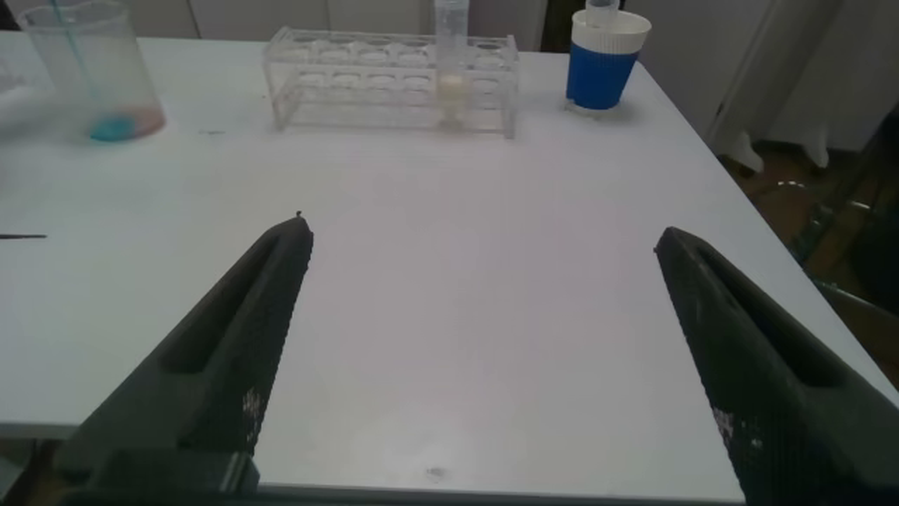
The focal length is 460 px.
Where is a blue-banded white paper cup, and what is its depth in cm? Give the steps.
Position in the image: (607, 47)
Edge pixels: (571, 58), (634, 64)
Apparent size = √((634 − 571)² + (64 − 58)²) = 63 px
Physical size ≈ 6.3 cm
Depth = focal length × physical size ÷ apparent size = 460 × 6.3 ÷ 63 = 46.0 cm
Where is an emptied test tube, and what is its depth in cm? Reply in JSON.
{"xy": [454, 83], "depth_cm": 43.1}
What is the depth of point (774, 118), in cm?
172.1
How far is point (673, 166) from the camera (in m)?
0.425
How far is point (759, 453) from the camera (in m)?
0.079
